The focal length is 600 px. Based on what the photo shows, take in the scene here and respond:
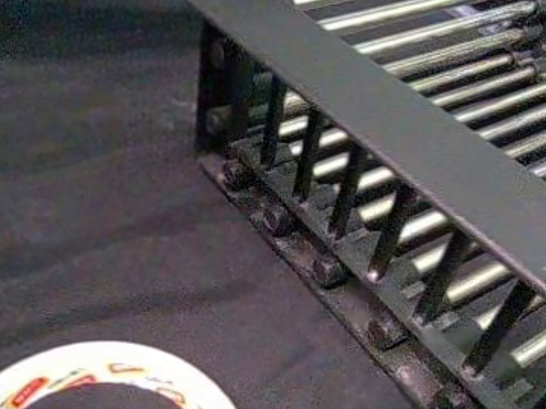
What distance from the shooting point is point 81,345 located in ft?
0.613

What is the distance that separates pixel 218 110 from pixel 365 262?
9.5 cm

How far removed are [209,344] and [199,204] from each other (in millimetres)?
73

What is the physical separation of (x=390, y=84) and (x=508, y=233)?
63mm

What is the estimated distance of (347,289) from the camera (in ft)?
0.739

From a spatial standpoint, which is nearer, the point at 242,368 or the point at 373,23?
the point at 242,368

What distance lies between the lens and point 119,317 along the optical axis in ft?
0.685

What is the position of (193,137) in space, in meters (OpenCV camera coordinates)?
(-0.039, -0.032, 0.295)

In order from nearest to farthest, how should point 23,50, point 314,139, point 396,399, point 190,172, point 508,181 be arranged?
1. point 508,181
2. point 396,399
3. point 314,139
4. point 190,172
5. point 23,50

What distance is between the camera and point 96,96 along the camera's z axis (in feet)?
1.030

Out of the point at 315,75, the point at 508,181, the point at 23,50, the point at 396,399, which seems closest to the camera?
the point at 508,181

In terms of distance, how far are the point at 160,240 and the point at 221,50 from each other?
80mm

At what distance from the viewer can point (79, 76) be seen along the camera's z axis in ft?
1.070

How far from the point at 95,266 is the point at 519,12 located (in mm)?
271

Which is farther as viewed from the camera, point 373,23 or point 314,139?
point 373,23

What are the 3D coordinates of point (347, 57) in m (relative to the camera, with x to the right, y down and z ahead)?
(0.022, -0.044, 0.188)

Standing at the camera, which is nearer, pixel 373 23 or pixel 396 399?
pixel 396 399

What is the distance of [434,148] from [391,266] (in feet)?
0.233

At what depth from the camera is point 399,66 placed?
12.51 inches

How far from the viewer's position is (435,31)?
0.315 metres

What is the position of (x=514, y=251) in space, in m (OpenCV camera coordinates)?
(0.051, 0.010, 0.130)

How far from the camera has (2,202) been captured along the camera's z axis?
0.244 metres

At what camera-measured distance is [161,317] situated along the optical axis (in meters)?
0.212
